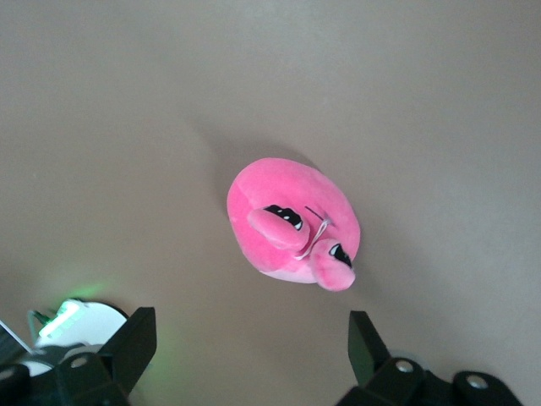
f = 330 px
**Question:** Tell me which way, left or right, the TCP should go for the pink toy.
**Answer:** Right

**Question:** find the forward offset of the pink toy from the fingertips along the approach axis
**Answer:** 16.7 cm

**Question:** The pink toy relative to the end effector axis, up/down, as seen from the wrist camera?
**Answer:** Up 3.2 cm

